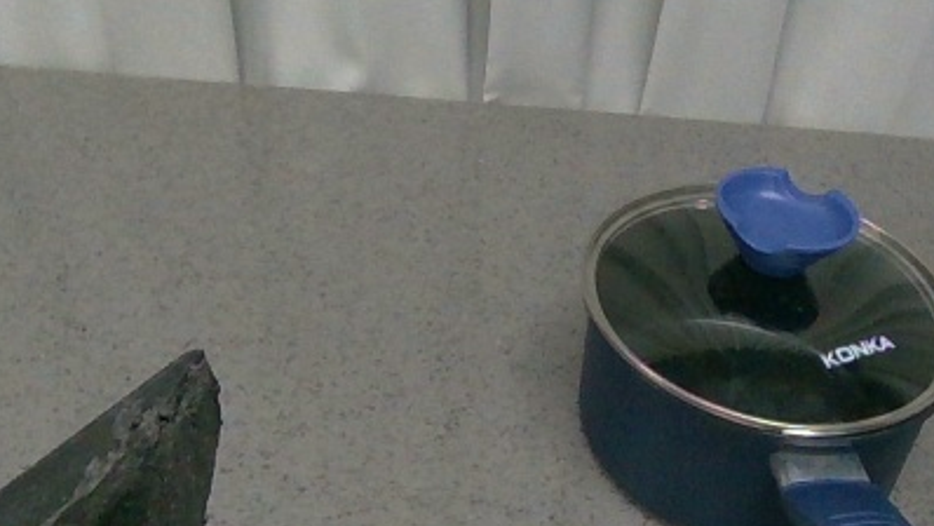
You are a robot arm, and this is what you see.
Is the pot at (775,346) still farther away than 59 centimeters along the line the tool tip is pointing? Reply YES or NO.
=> NO
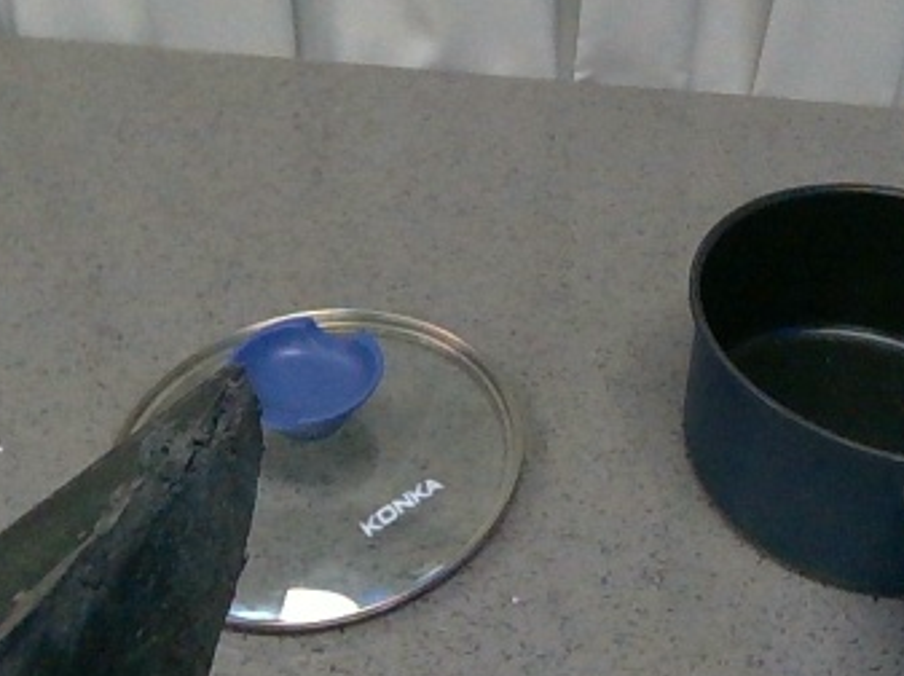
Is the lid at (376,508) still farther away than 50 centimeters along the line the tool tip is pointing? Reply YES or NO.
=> NO
